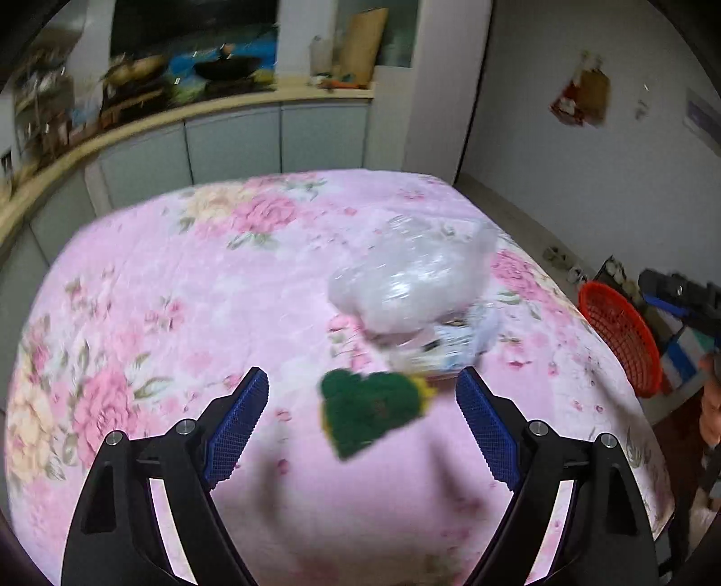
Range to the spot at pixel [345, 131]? Roughly 1008 millimetres
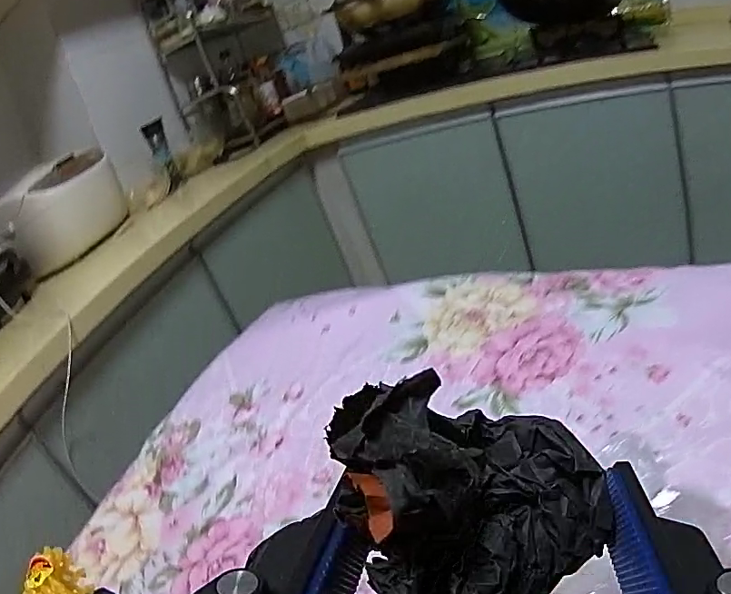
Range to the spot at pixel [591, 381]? Roughly 349 millimetres
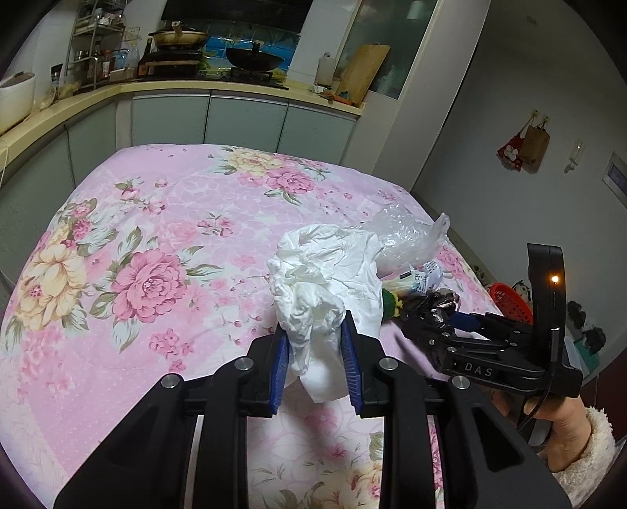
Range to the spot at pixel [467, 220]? Roughly 1915 millimetres
